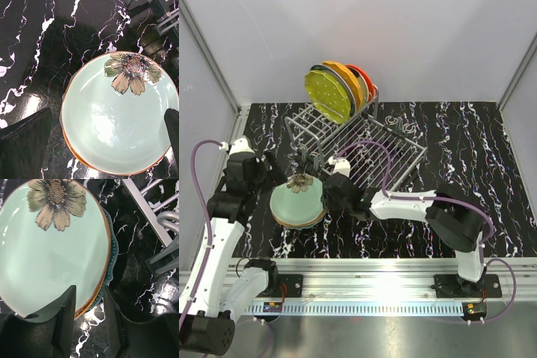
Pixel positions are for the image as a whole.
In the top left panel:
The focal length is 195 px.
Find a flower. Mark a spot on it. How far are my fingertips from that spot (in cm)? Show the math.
Where the fingertips would meet: at (109, 113), depth ≈ 14.9 cm
Flower: at (132, 70), depth ≈ 33.0 cm
Forward = object depth − fingertip depth = 33.0 − 14.9 = 18.1 cm
Right of the fingertips ≈ 3.6 cm
Down from the fingertips ≈ -5.0 cm
Distance = √(forward² + right² + down²) = √(18.1² + 3.6² + (-5.0)²) = 19.1 cm
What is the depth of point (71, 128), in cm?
30.1
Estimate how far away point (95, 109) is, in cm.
32.6
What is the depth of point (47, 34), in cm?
33.7
